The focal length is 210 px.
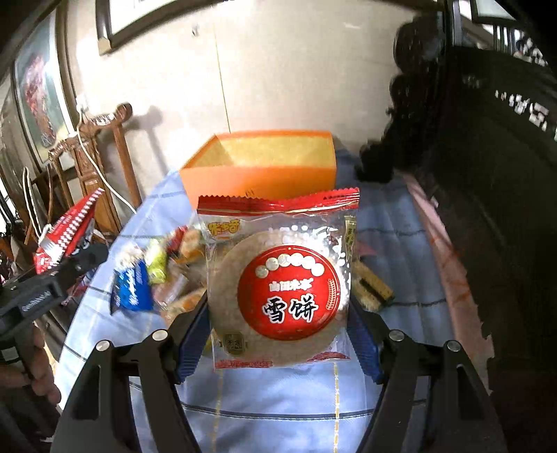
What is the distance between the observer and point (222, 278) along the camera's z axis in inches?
3.60

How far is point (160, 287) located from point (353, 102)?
0.612 meters

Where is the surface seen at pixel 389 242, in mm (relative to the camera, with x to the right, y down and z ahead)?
(216, 11, 384)

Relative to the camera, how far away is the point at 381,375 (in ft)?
0.183

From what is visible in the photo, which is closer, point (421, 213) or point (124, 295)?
point (124, 295)

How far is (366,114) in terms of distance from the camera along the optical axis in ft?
1.586

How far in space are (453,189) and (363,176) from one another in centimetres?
24.5

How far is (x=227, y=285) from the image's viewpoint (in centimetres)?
9.1

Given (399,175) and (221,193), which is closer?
(221,193)

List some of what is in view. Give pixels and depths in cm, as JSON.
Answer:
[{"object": "rice cracker pack", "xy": [279, 279], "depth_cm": 8.9}, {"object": "striped biscuit pack", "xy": [373, 286], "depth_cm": 30.5}]

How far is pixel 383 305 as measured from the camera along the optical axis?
0.946 ft

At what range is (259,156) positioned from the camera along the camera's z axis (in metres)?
0.593

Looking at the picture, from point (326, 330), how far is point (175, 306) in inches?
10.47

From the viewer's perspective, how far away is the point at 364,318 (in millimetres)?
81

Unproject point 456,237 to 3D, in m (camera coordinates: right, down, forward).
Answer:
(0.337, 0.002, 0.307)

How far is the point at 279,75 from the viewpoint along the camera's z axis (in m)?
0.443

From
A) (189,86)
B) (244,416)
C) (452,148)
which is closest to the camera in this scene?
(244,416)

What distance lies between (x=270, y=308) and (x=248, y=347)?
0.023m
